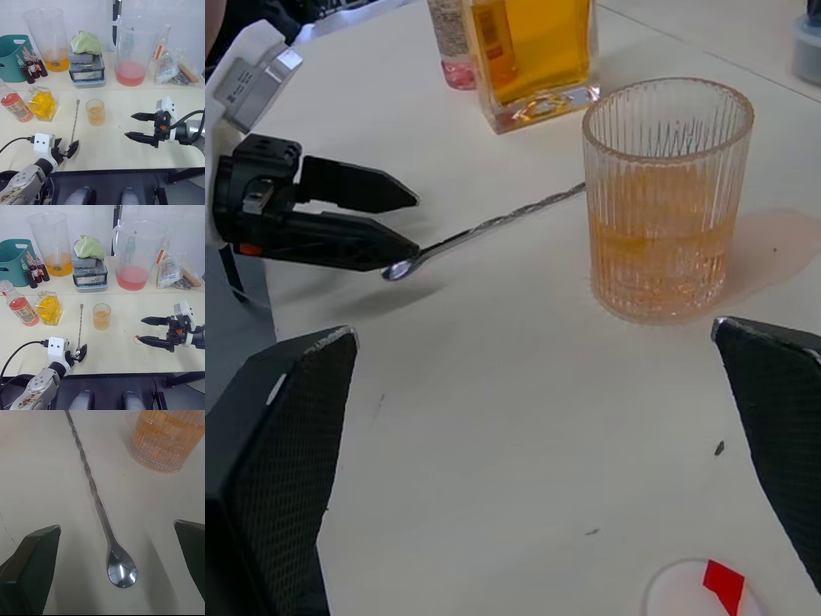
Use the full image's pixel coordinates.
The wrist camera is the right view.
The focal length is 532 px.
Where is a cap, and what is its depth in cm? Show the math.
Pixel: (705, 600)
Opposite edges: (646, 595), (754, 595)
Span in pixels = 754 − 646 = 108 px
Actual span ≈ 3.4 cm
Depth = focal length × actual span / span in pixels = 532 × 3.4 / 108 = 16.7 cm
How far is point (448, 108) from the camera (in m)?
0.459
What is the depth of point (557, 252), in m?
0.310
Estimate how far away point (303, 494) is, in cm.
7.4
